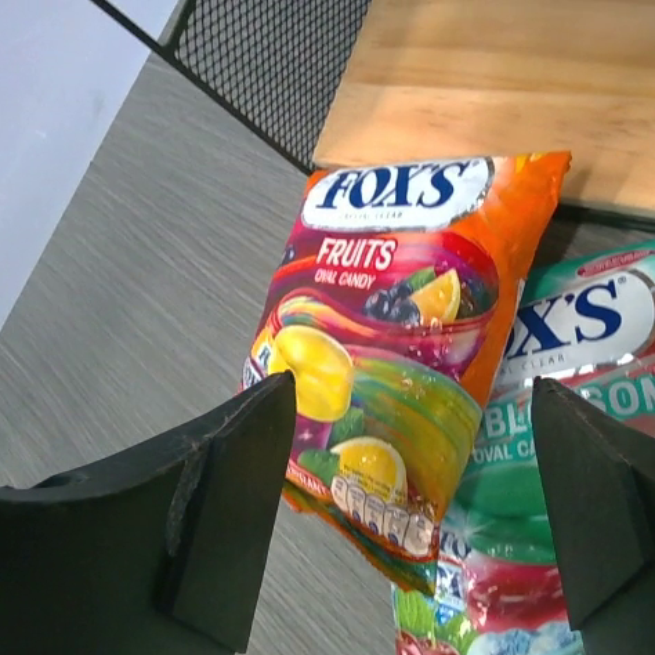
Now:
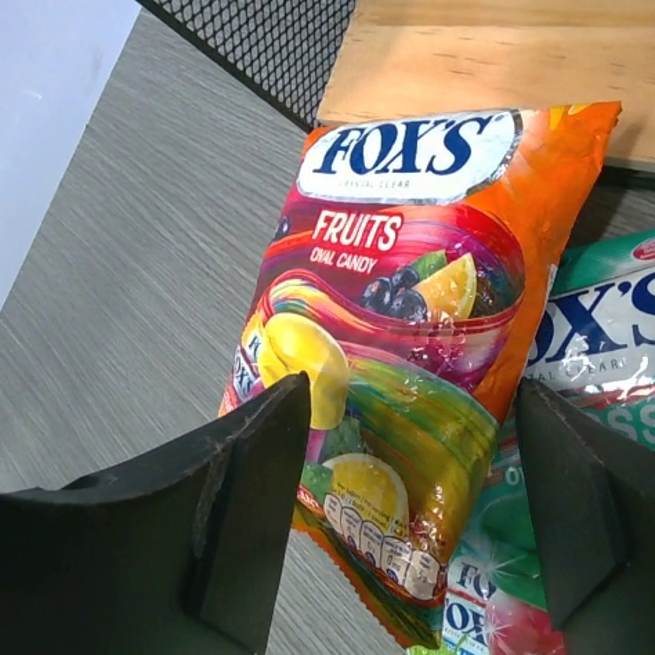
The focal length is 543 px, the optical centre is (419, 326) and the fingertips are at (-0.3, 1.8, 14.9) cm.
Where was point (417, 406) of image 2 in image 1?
[413, 394]
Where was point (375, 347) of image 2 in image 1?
[375, 348]
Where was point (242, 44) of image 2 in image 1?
[245, 93]
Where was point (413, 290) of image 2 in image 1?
[408, 300]
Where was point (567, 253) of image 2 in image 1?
[530, 271]
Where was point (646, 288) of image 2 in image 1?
[585, 298]
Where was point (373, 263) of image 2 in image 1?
[372, 279]
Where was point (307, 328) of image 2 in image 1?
[314, 336]
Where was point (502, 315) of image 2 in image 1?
[481, 318]
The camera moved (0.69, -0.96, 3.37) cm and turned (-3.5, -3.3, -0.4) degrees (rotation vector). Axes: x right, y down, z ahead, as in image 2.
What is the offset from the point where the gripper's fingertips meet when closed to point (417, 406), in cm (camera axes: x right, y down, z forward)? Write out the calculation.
In image 1: (413, 394)
Lens distortion: small
With the camera's turn undone = (413, 394) rotated by (3.5, 3.3, 0.4) degrees = (444, 361)
Disparity in y = 361 − 406 = -45 px
Pixels from centre = 361 − 326 = 35 px
Depth = (focal length × move down − pixels from centre × move ahead) ÷ disparity = (543 × (-0.96) − 35 × 3.37) ÷ (-45) = (-521.28 − 117.95) ÷ (-45) = -639.23 ÷ (-45) = 14.2 cm
Right of the camera = (x − centre x) × depth ÷ focal length = (417 − 419) × 14.2 ÷ 543 = -0.1 cm
Down from the camera = (y − centre y) × depth ÷ focal length = (406 − 326) × 14.2 ÷ 543 = 2.1 cm
Offset = (right, down, depth) − fingertips = (-0.1, 2.1, 14.2) − (-0.3, 1.8, 14.9) = (0.2, 0.3, -0.7) cm
Between the fingers? yes
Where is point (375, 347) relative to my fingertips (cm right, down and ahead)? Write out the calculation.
In image 1: (375, 348)
Lens distortion: small
With the camera's turn undone = (375, 348) rotated by (3.5, 3.3, 0.4) degrees = (406, 315)
Disparity in y = 315 − 347 = -32 px
Pixels from centre = 315 − 326 = -11 px
Depth = (focal length × move down − pixels from centre × move ahead) ÷ disparity = (543 × (-0.96) − (-11) × 3.37) ÷ (-32) = (-521.28 − (-37.07)) ÷ (-32) = -484.21 ÷ (-32) = 15.1 cm
Right of the camera = (x − centre x) × depth ÷ focal length = (375 − 419) × 15.1 ÷ 543 = -1.2 cm
Down from the camera = (y − centre y) × depth ÷ focal length = (347 − 326) × 15.1 ÷ 543 = 0.6 cm
Offset = (right, down, depth) − fingertips = (-1.2, 0.6, 15.1) − (-0.3, 1.8, 14.9) = (-0.9, -1.2, 0.2) cm
Between the fingers? maybe
